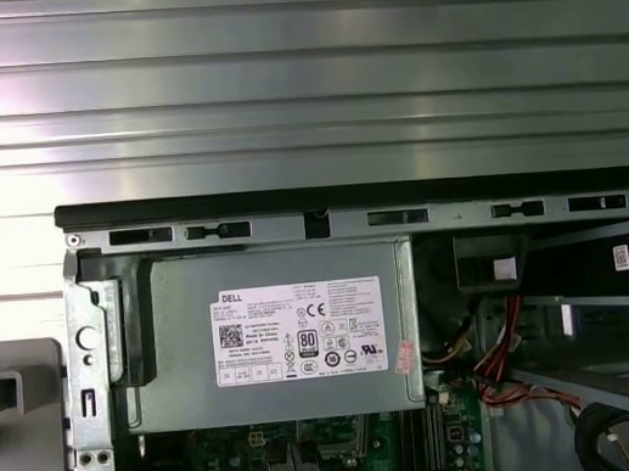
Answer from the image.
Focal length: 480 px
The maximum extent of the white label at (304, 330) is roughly 0.076 m.
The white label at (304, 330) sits 0.216 m from the camera.
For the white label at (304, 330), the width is 0.042 m.
